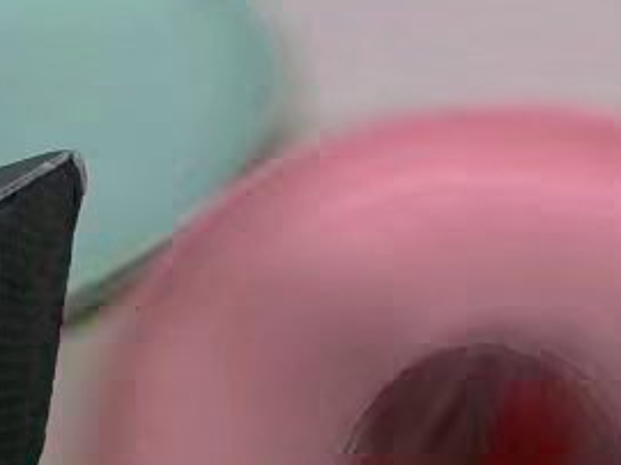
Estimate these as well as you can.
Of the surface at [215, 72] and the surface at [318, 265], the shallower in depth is the surface at [318, 265].
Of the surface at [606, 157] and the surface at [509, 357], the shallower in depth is the surface at [509, 357].
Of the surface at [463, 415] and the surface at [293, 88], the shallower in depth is the surface at [463, 415].
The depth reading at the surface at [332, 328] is 215 millimeters.
